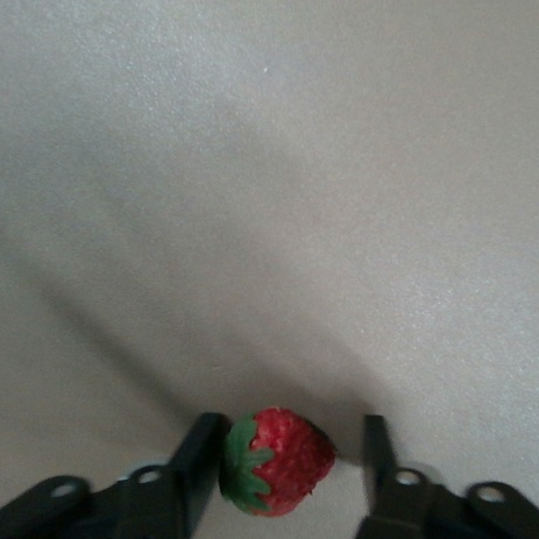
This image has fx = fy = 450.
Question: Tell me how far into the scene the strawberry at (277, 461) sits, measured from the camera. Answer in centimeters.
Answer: 13.0 cm

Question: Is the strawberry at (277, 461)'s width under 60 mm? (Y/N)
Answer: Y

